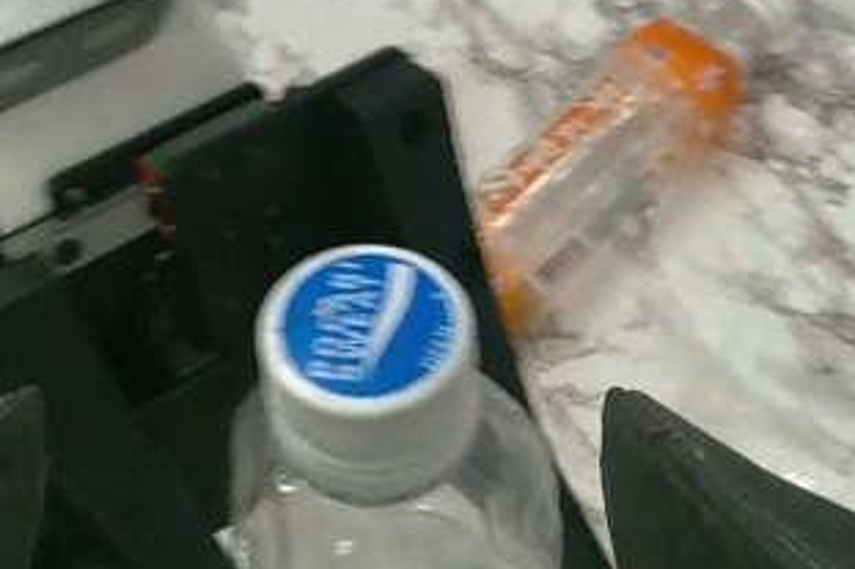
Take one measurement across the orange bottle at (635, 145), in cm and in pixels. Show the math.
Real span ≈ 5.7 cm
Opposite edges: (582, 90), (667, 177)
Apparent span = √((667 − 582)² + (177 − 90)²) = 122 px
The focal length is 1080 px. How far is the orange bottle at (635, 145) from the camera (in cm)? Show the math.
Distance from the camera = focal length × real span / apparent span = 1080 × 5.7 / 122 = 50.5 cm
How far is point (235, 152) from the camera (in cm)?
20.9
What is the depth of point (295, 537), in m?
0.176
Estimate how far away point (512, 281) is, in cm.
50.3
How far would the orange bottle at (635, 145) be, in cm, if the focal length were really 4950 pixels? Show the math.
Distance from the camera = focal length × real span / apparent span = 4950 × 5.7 / 122 = 231.3 cm
